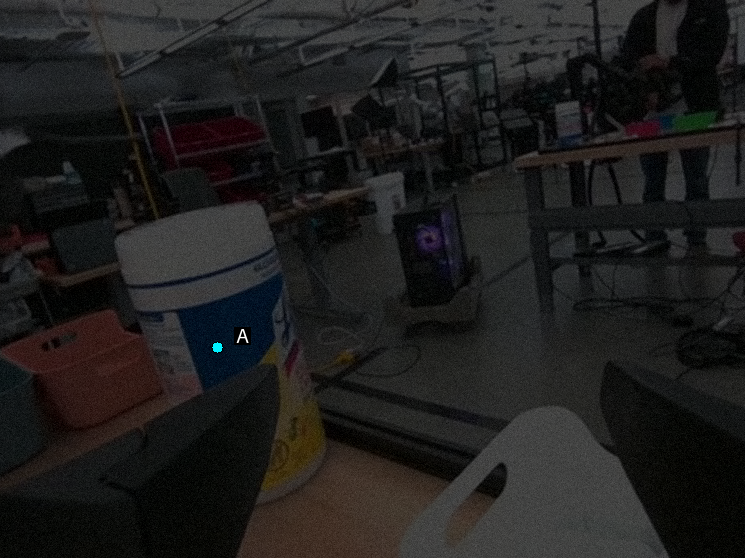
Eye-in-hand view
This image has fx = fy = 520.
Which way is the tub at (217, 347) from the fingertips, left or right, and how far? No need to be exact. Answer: left: 12 cm
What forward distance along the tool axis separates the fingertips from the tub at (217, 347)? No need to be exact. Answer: about 20 cm
